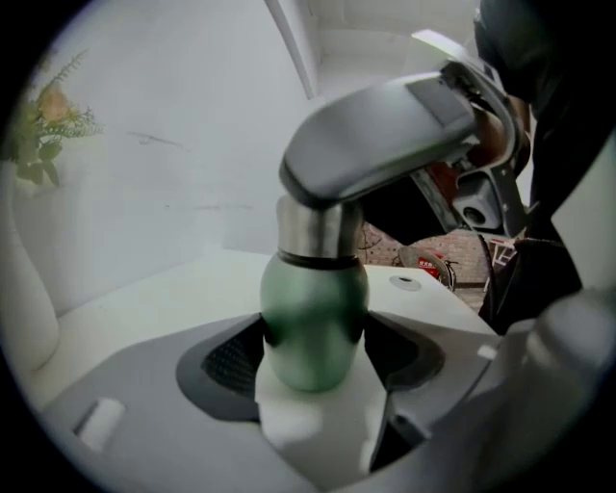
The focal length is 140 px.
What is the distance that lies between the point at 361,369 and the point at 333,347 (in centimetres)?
4.6

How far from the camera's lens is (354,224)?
0.082 meters

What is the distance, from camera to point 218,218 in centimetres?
41.0

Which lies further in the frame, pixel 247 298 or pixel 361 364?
pixel 247 298

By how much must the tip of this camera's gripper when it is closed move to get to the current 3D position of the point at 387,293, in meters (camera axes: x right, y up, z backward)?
(0.119, -0.023, -0.102)

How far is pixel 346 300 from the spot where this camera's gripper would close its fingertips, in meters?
0.038

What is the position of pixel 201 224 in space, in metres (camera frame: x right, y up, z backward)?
(-0.297, 0.058, -0.348)

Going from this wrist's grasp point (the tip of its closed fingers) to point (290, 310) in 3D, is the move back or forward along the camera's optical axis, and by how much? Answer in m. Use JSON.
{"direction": "back", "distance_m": 0.028}

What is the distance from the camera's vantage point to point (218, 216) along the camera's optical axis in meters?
0.409

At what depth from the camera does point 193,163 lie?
0.937 ft

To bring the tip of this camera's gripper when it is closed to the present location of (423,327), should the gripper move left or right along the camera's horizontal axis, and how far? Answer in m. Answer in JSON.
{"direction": "right", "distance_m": 0.063}

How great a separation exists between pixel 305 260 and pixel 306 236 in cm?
1.4

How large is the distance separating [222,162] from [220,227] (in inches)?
8.27

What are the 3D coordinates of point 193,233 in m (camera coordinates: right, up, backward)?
(-0.305, 0.033, -0.327)

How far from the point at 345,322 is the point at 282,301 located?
4.1cm

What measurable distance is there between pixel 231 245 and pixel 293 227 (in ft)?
1.580

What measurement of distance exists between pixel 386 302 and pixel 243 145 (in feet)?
2.117

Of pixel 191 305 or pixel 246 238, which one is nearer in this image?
pixel 191 305

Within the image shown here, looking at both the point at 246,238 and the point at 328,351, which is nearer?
the point at 328,351

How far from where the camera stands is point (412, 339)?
6.0cm

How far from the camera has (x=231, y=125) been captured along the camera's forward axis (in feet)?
1.218

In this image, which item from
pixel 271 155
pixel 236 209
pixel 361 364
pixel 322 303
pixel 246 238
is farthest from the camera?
pixel 271 155

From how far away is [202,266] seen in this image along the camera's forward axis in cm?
29.6

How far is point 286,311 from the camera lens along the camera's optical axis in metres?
0.083

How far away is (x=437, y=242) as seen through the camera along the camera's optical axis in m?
1.012

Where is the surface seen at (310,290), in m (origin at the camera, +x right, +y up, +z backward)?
(0.001, -0.025, -0.079)

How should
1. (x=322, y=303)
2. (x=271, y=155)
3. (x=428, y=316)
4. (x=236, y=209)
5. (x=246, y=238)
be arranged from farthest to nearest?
(x=271, y=155) > (x=246, y=238) > (x=236, y=209) > (x=428, y=316) > (x=322, y=303)
